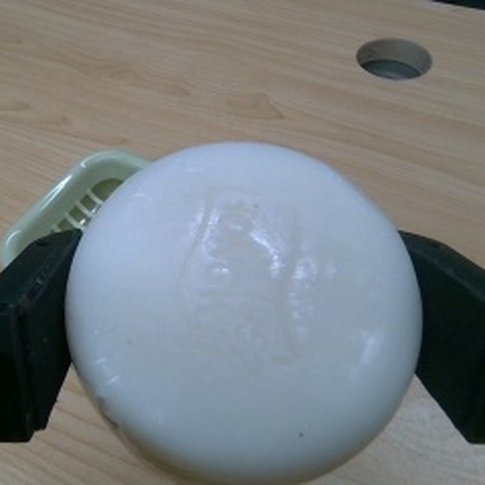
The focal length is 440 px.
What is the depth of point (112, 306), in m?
0.073
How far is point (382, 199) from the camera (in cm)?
23.5
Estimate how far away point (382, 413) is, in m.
0.068
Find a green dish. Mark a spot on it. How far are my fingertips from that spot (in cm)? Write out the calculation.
Where the fingertips would meet: pixel (230, 267), depth ≈ 11.2 cm
Green dish: pixel (73, 197), depth ≈ 22.0 cm
Ahead = object depth − fingertip depth = 22.0 − 11.2 = 10.8 cm
Right of the fingertips ≈ -7.0 cm
Down from the fingertips ≈ -2.9 cm
Straight-line distance = √(ahead² + right² + down²) = √(10.8² + (-7.0)² + (-2.9)²) = 13.2 cm
